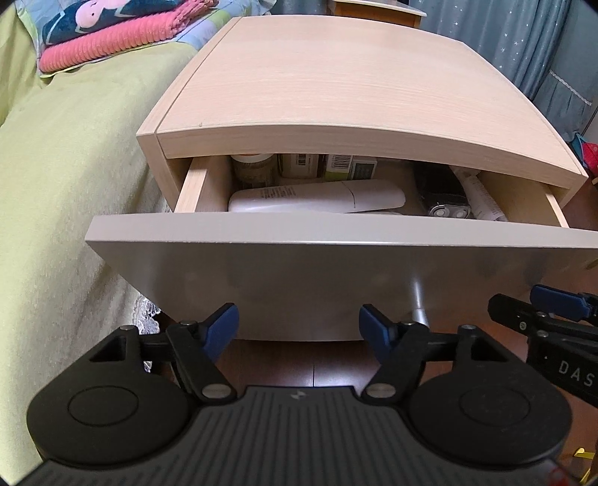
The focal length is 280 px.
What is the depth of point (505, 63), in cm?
103.9
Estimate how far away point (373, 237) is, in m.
0.107
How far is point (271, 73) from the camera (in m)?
0.191
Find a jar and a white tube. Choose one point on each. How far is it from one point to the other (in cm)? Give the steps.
Jar: at (252, 168), depth ~ 24.6 cm
White tube: at (480, 196), depth ~ 25.9 cm
Difference in the image plane ~ 24.0 cm
Depth difference = 25.9 - 24.6 = 1.3 cm
Distance = sqrt(difference in the image plane**2 + depth difference**2) = sqrt(24.0**2 + 1.3**2) = 24.0 cm
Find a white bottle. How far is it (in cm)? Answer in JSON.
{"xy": [318, 199], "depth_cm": 23.7}
